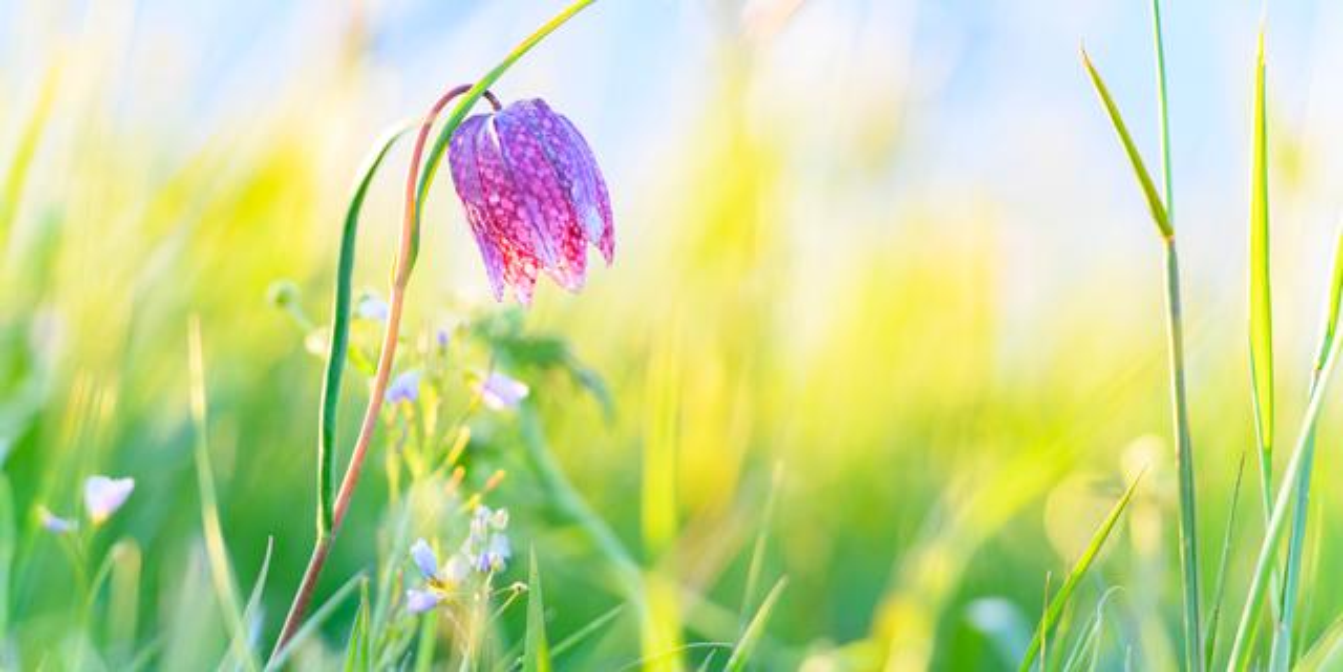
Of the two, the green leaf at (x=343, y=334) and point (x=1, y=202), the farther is point (x=1, y=202).
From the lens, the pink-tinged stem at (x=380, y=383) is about 518 millimeters away.
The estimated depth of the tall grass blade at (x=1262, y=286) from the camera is 536 millimeters.
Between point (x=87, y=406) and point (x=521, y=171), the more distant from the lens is point (x=87, y=406).
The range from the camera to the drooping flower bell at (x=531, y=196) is 556 millimeters.
